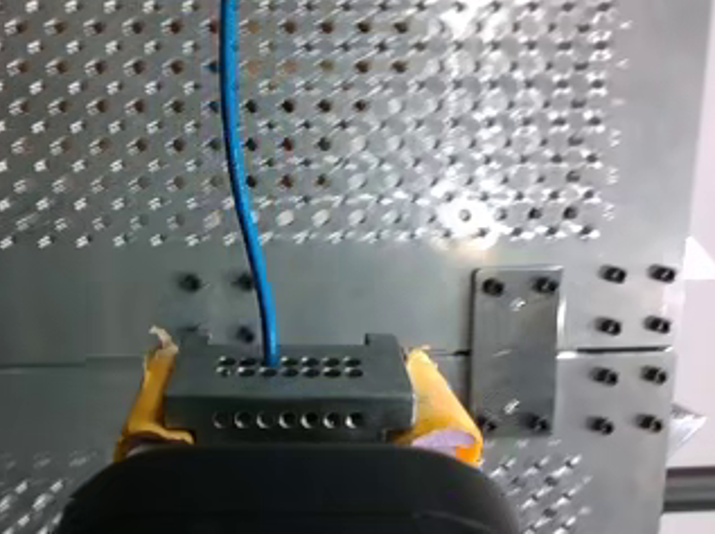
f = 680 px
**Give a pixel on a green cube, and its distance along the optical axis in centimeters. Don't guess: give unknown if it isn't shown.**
unknown

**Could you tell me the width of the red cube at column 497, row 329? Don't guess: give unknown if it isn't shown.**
unknown

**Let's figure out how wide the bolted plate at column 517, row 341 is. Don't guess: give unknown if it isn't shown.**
~4.9 cm

